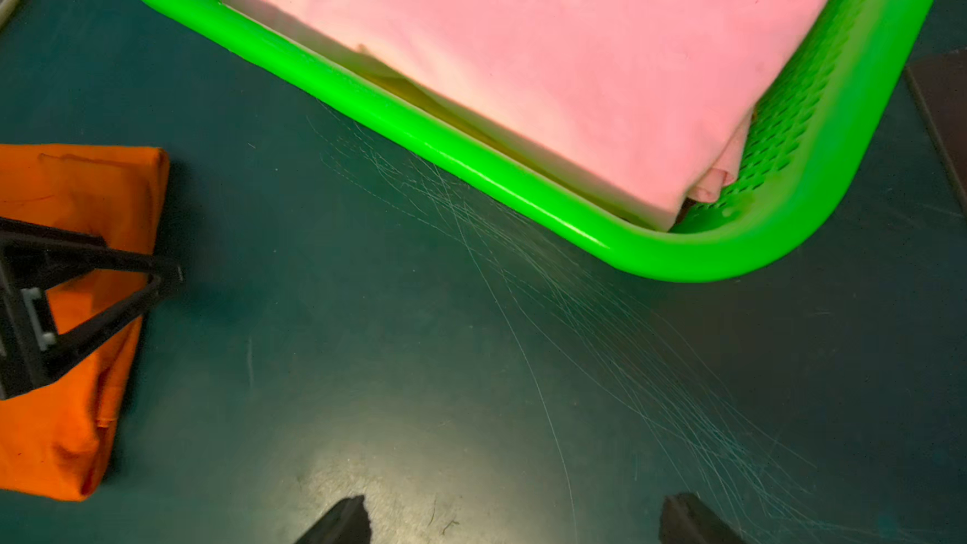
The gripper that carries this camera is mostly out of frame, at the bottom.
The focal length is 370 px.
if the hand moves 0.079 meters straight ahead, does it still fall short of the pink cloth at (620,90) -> yes
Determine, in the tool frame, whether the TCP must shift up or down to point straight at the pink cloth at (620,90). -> up
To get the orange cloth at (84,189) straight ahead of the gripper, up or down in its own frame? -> up
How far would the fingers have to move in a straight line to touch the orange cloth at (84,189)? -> about 33.5 centimeters
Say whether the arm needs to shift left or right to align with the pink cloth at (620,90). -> right
